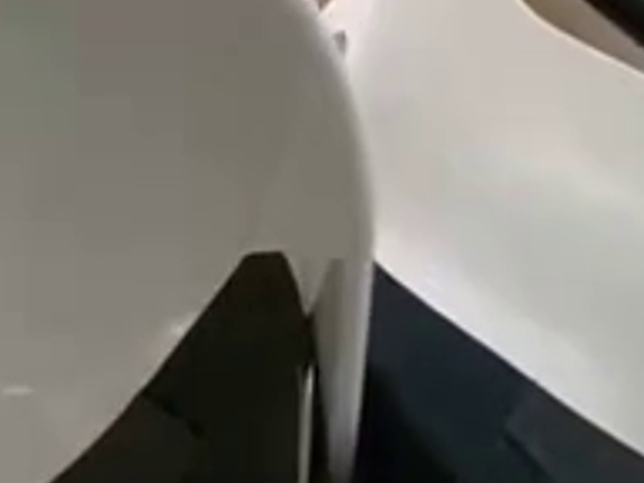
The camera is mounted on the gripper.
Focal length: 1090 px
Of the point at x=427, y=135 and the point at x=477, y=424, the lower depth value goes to the point at x=477, y=424.
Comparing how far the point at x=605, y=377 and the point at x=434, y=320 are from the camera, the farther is the point at x=605, y=377.
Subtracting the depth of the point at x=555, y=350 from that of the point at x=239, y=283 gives -23.6 centimeters.
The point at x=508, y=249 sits 34.4 centimeters from the camera.
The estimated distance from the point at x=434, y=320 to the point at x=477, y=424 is 1.8 centimeters.
